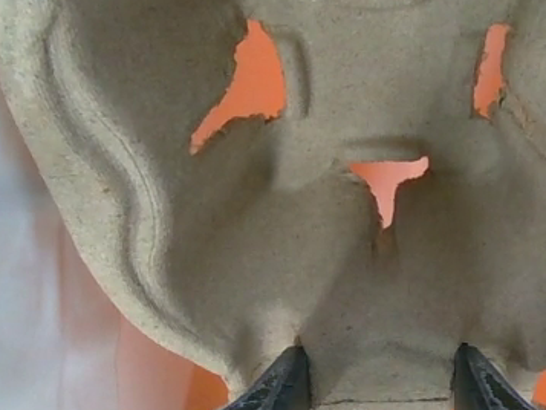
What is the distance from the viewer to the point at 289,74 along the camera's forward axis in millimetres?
139

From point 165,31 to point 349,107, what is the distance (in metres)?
0.042

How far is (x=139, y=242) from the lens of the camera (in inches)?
4.91

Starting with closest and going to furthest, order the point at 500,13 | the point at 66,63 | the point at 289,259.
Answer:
the point at 66,63 < the point at 500,13 < the point at 289,259

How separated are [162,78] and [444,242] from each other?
0.067m

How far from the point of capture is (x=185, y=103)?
126 mm

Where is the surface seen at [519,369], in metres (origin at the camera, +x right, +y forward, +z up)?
(0.052, 0.131, -0.034)

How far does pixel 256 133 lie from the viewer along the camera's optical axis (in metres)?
0.143

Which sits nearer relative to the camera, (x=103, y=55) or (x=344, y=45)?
(x=103, y=55)

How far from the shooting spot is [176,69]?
0.123 meters

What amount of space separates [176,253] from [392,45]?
0.192 ft

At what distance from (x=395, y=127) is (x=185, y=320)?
0.060 metres

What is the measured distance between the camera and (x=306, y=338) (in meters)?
0.142

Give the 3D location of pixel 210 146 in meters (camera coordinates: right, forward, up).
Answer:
(-0.011, 0.133, 0.011)

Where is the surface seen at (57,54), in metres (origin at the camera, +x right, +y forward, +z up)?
(-0.030, 0.104, 0.021)

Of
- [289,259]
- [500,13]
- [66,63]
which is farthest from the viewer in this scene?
[289,259]

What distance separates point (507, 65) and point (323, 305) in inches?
2.47

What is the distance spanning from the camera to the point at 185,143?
0.415 ft

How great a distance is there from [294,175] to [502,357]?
0.197ft

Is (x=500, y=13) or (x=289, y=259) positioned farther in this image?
(x=289, y=259)

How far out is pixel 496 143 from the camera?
0.137 metres

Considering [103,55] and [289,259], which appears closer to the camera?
[103,55]

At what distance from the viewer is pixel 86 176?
115mm
